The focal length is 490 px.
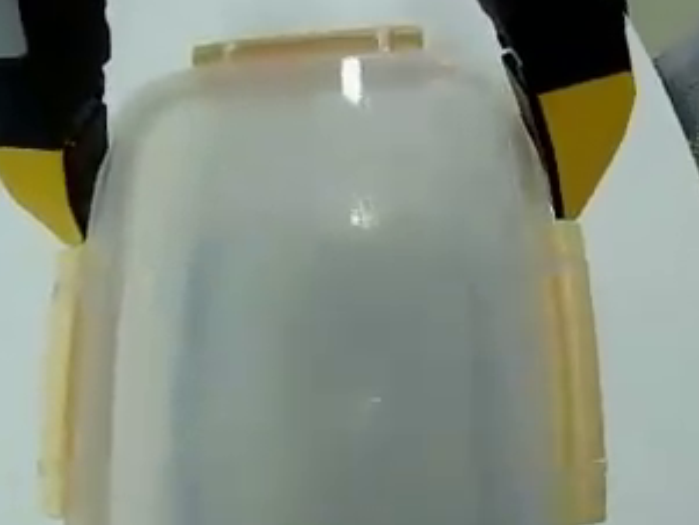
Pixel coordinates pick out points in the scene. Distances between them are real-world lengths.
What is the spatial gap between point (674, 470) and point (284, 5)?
276 mm

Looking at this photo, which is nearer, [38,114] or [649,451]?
[38,114]

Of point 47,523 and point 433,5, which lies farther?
point 433,5

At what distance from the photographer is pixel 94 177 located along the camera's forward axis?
0.345 ft

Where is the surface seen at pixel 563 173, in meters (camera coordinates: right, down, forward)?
(0.044, -0.020, 0.096)

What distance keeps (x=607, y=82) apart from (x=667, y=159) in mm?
147

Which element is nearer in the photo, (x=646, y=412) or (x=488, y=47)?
(x=646, y=412)

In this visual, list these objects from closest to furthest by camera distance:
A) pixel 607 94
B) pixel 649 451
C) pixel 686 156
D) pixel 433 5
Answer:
pixel 607 94 < pixel 649 451 < pixel 686 156 < pixel 433 5

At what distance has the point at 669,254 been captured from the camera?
171 millimetres

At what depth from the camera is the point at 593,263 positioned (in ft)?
0.560

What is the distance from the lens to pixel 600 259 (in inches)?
6.73

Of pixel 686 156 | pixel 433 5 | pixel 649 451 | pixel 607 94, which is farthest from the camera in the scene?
pixel 433 5

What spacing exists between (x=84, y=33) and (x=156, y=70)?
6.25 inches

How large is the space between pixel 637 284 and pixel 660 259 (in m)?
0.018

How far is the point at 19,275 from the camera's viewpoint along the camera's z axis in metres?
0.187

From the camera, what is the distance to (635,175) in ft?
0.608

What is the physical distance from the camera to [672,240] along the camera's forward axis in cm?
17.3

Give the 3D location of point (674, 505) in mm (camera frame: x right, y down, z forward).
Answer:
(120, 81, 133)

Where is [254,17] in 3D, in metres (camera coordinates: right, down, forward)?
(-0.048, -0.131, 0.234)

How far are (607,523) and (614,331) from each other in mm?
69

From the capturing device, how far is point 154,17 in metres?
0.245

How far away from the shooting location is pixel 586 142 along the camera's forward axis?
90 mm
